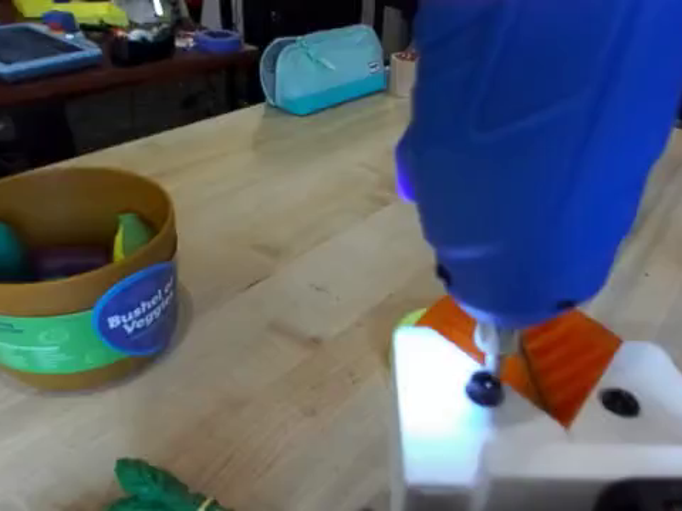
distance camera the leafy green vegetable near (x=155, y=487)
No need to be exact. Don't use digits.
Eleven inches

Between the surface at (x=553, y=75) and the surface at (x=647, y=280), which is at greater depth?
The surface at (x=647, y=280)

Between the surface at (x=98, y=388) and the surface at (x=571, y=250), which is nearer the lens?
The surface at (x=571, y=250)

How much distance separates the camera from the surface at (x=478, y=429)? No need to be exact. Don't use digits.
Three inches

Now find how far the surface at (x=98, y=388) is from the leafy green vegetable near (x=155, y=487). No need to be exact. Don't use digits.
Four inches

